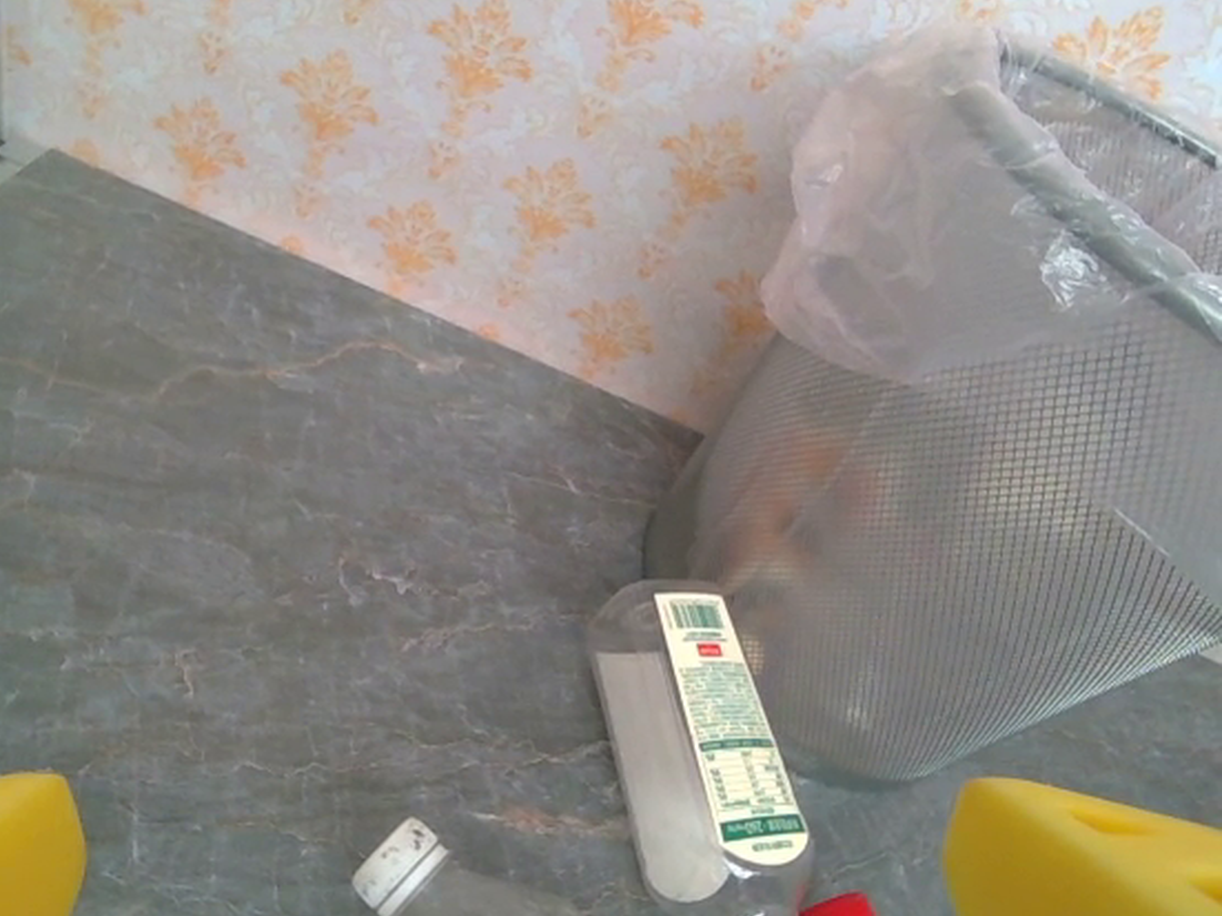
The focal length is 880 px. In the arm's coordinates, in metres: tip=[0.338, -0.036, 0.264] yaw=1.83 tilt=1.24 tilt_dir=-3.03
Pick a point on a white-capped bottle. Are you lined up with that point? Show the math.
White-capped bottle: at (717, 821)
Where the gripper would land if lowered straight down: below the picture
Error right in the picture ~ 0.165 m
Error up in the picture ~ 0.100 m
Picture right, in the arm's axes = (cos(yaw), sin(yaw)) = (cos(1.83), sin(1.83)) = (-0.256, 0.967)
Picture up, in the arm's axes = (-sin(yaw), cos(yaw)) = (-0.967, -0.256)
Move = error right * picture right + error up * picture up = 0.165 * (-0.256, 0.967) + 0.100 * (-0.967, -0.256) = (-0.139, 0.134) m
New position = tip + move = (0.338, -0.036) + (-0.139, 0.134) = (0.199, 0.098) m
Distance to move = sqrt((-0.139)**2 + 0.134**2) = 0.193 m
Lined up (within 0.02 m)? 0.193 >= 0.02, so no
